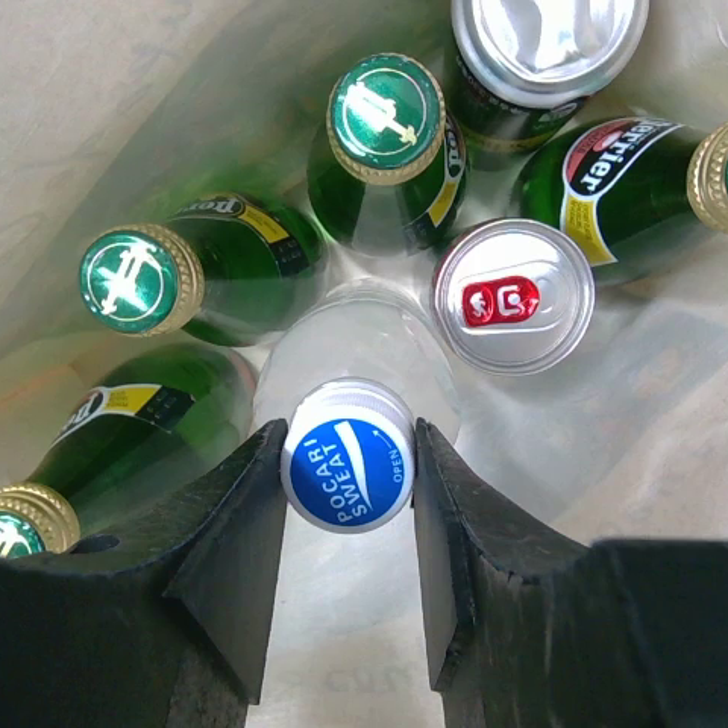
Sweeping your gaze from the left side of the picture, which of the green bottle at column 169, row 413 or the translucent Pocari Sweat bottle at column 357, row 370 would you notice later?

the translucent Pocari Sweat bottle

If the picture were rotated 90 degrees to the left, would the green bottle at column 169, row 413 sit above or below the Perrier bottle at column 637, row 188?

below

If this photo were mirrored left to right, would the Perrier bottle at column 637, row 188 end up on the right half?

no

